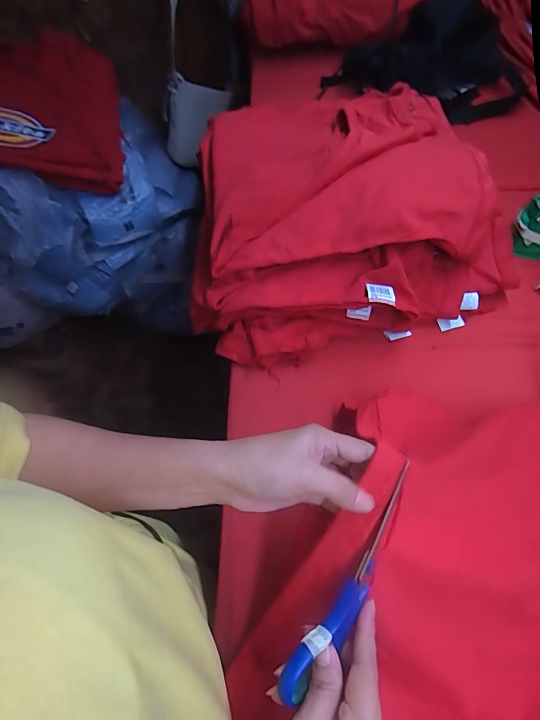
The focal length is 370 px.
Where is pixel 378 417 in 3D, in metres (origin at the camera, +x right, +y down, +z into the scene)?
(0.110, 0.059, 0.372)

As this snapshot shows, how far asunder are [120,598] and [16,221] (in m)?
1.13

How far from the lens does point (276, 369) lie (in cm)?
48.2

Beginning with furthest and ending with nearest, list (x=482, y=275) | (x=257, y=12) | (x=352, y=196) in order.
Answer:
(x=257, y=12) > (x=482, y=275) > (x=352, y=196)

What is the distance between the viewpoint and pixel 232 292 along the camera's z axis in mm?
473

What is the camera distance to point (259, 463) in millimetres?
255

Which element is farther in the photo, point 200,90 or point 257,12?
point 200,90

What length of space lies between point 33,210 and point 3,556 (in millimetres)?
1126

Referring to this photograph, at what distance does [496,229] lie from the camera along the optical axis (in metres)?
0.52

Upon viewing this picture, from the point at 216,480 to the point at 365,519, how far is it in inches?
4.49

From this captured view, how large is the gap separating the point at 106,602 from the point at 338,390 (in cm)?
34.5

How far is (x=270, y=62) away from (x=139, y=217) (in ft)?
1.79

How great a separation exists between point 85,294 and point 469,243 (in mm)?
1226

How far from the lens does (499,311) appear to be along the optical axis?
521mm

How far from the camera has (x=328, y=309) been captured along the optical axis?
0.44m

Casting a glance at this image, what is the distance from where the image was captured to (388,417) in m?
0.37

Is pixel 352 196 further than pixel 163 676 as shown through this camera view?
Yes

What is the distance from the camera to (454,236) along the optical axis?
430 millimetres

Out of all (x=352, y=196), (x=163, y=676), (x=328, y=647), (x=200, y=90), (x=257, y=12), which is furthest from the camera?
(x=200, y=90)

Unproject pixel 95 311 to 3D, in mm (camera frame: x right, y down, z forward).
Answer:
(-649, -179, 1358)

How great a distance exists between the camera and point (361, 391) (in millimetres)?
475

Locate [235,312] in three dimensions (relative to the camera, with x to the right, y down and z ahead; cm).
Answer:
(-4.3, -5.9, 46.0)
